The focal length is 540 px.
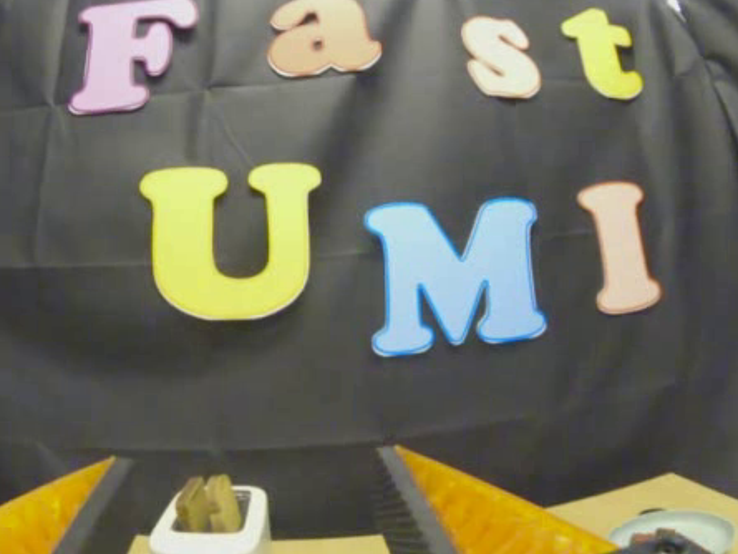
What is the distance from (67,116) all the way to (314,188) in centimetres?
47.9

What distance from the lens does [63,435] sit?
0.736 meters

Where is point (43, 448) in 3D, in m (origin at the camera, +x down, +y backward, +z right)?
(0.348, -0.727, -0.523)

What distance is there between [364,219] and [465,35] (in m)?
0.452

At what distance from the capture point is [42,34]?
80.7cm

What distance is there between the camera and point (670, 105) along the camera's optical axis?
36.70 inches

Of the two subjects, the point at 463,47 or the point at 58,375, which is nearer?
the point at 58,375

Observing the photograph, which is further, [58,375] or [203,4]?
[203,4]

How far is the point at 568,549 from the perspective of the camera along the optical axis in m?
0.095

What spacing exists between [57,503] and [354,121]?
83.8 centimetres

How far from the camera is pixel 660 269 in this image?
879mm

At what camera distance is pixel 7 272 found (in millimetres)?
756

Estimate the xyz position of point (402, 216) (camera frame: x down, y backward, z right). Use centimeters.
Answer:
(-10.7, -83.2, 5.4)

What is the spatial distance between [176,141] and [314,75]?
0.912 feet

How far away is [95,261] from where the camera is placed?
0.781m

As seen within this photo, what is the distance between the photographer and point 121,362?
2.516ft
